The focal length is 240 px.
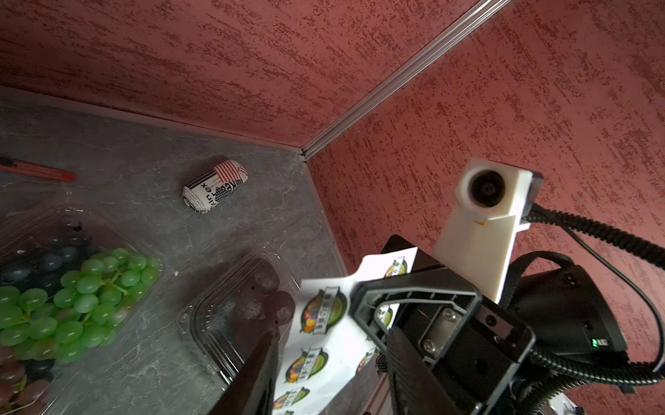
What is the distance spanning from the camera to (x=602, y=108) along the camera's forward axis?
50.4 centimetres

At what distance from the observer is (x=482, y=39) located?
0.607 meters

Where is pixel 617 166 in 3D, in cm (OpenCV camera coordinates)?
(59.4, -8.0, 49.9)

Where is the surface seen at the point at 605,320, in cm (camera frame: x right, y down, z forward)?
(18.5, 7.1, 16.3)

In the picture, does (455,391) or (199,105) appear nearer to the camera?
(455,391)

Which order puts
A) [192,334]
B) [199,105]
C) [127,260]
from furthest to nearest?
[199,105] > [192,334] > [127,260]

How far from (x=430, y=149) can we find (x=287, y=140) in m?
0.452

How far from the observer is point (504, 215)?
14.2 cm

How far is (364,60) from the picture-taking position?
597 millimetres

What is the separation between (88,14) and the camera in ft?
1.003

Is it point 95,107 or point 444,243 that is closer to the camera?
point 444,243

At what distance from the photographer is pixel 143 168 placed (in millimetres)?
429

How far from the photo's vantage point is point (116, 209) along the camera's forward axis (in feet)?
1.233

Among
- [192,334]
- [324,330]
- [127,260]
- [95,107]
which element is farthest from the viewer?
[95,107]

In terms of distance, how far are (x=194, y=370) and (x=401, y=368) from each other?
1.386 ft

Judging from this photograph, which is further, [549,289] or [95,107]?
[95,107]

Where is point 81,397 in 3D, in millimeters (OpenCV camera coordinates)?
(-291, 206, 281)

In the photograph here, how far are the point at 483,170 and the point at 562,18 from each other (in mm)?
673

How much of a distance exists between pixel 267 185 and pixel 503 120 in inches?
24.53

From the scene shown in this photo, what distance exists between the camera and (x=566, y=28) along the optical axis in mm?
524

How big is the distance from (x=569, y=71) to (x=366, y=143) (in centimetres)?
49.8

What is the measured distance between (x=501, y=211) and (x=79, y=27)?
20.39 inches

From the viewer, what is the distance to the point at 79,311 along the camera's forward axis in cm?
25.1
